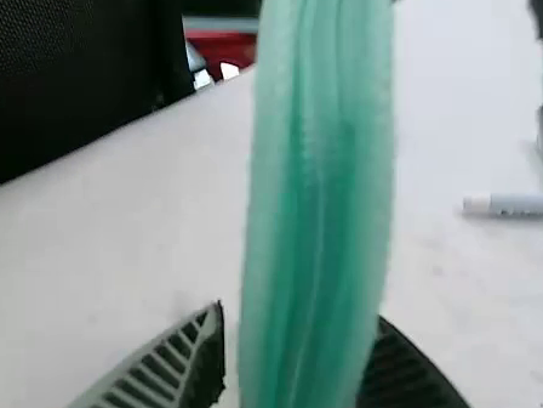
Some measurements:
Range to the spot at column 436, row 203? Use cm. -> 34.6 centimeters
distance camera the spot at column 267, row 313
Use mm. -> 105 millimeters
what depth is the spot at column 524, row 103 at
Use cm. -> 40.8 centimeters
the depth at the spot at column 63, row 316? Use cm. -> 32.2 centimeters
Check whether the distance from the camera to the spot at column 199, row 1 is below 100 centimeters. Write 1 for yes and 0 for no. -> 0
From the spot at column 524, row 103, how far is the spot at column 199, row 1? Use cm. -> 111.8 centimeters
